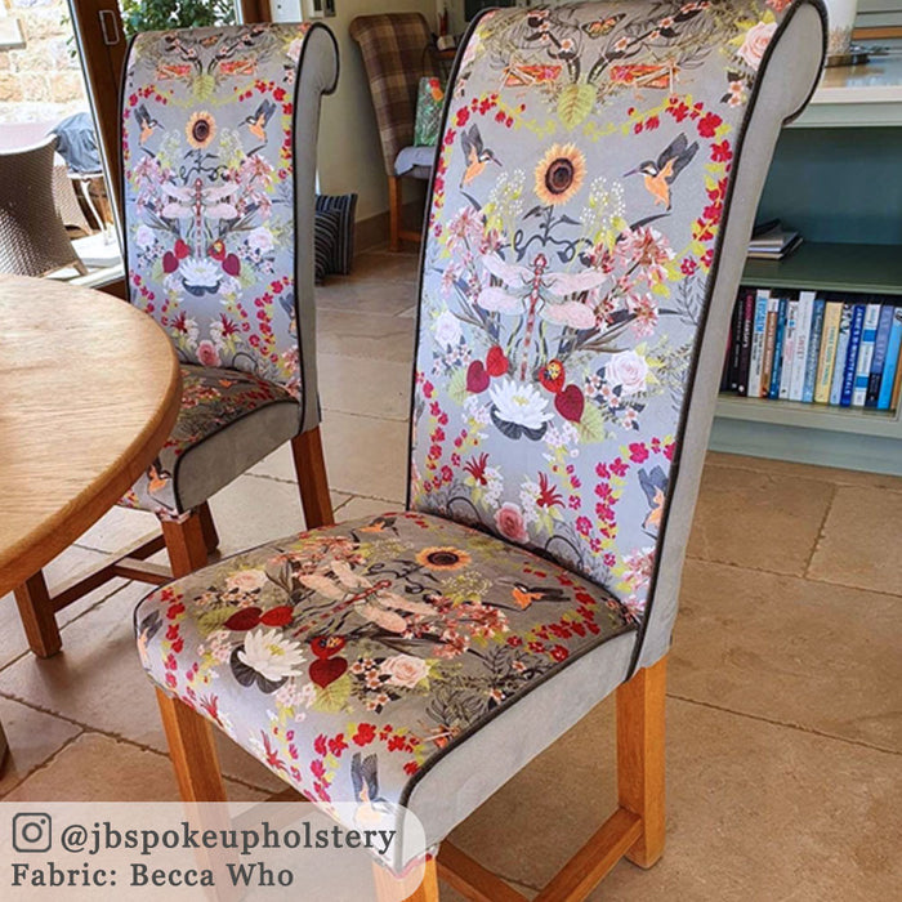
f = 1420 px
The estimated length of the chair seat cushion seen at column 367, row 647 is 0.59 m.
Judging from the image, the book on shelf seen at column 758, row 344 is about 0.22 m long.
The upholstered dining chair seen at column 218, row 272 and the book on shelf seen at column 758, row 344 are 1.20 m apart.
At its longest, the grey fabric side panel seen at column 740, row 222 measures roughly 0.79 m.
